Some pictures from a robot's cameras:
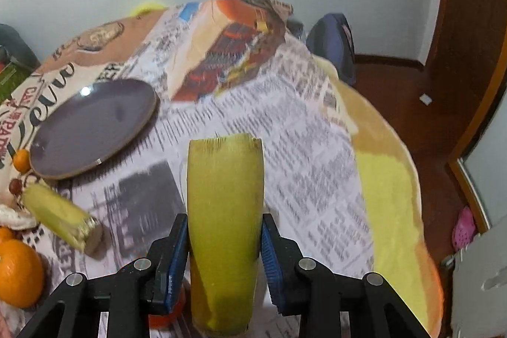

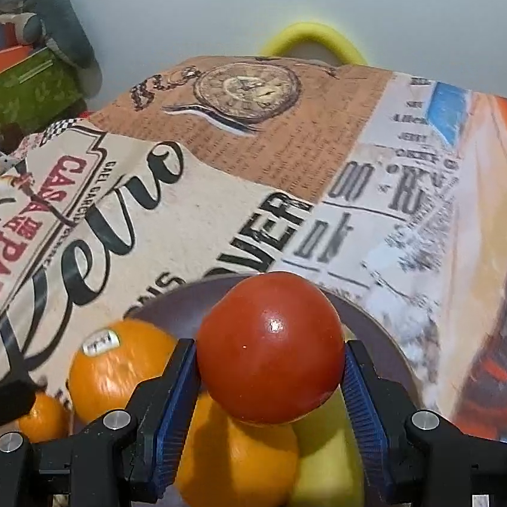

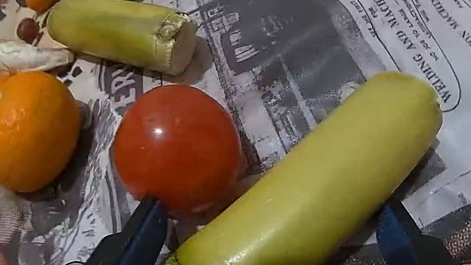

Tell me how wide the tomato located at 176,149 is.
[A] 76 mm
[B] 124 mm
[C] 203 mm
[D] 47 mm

[D]

